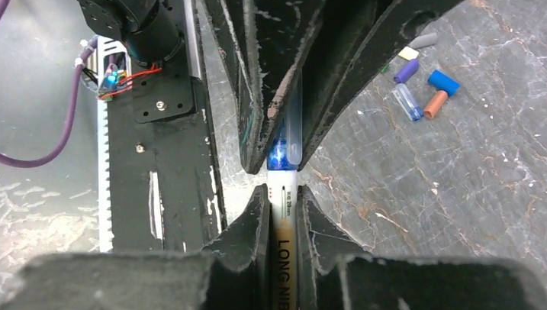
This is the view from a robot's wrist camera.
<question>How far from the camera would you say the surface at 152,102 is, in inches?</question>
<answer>15.0 in</answer>
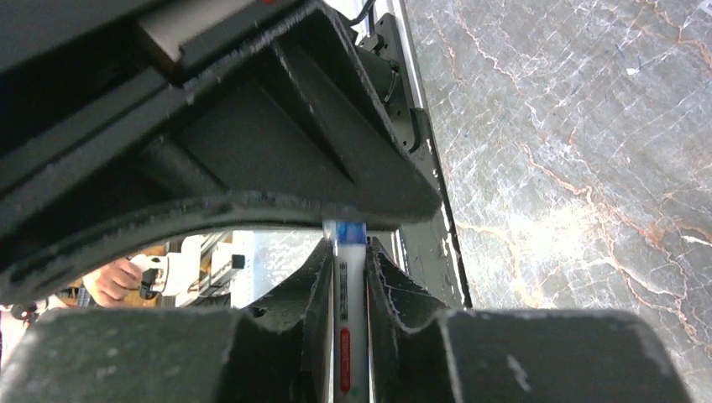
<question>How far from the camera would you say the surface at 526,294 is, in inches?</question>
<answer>10.4 in</answer>
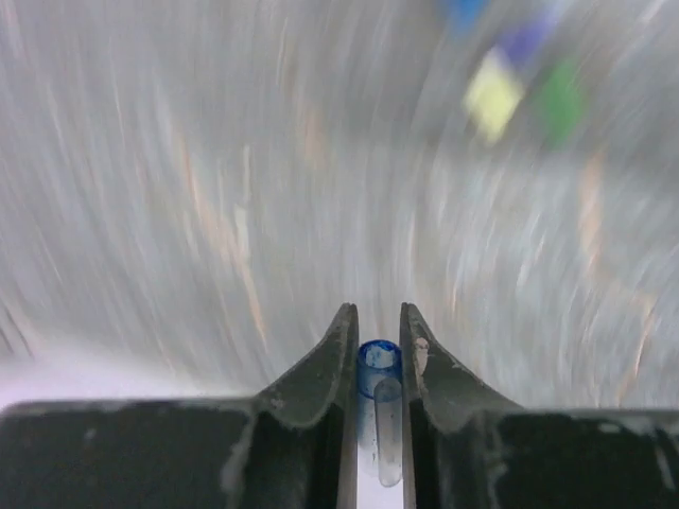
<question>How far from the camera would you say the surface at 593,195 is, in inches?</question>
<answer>9.8 in</answer>
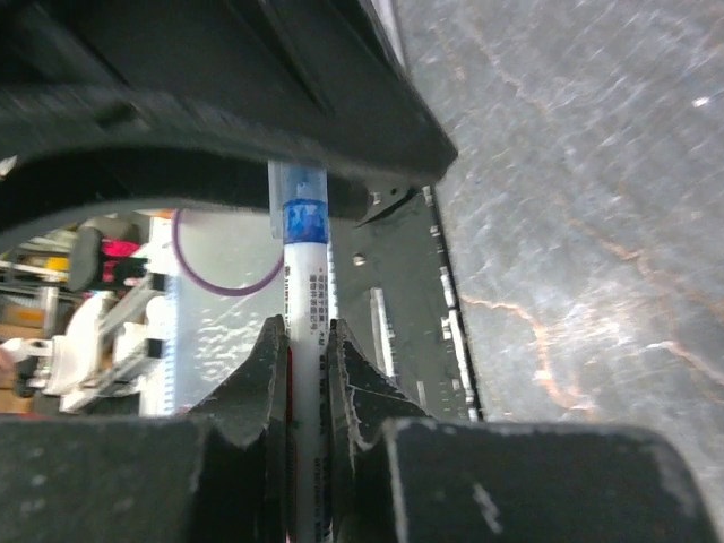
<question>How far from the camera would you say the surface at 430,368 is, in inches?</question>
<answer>13.6 in</answer>
